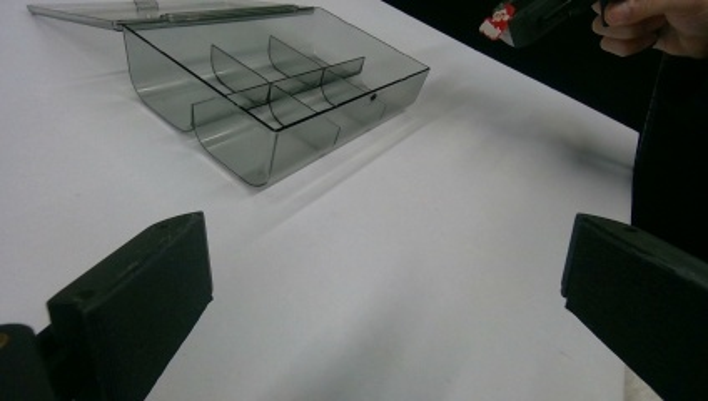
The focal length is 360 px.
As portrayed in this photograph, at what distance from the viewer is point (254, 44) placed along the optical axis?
29.2 cm

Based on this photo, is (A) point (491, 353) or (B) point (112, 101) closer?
(A) point (491, 353)

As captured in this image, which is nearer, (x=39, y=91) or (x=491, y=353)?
(x=491, y=353)

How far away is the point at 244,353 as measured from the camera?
0.142m

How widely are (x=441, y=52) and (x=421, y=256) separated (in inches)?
14.74

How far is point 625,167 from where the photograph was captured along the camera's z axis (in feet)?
1.285

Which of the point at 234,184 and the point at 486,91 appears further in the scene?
the point at 486,91

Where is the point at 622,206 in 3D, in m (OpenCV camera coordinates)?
(0.241, 0.005, 0.324)

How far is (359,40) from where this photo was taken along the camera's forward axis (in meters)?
0.322

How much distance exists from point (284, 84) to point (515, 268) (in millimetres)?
195

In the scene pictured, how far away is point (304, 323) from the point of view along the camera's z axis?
158 mm

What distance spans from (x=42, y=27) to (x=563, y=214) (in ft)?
1.355

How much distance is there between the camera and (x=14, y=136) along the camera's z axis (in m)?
0.183

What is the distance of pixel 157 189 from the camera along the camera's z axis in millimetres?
185

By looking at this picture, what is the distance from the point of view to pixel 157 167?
0.644 feet

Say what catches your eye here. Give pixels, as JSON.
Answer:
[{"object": "clear box", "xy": [276, 92]}]

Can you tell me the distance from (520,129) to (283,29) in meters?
0.256

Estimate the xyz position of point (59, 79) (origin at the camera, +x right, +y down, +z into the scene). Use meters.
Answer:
(-0.184, -0.076, 0.224)
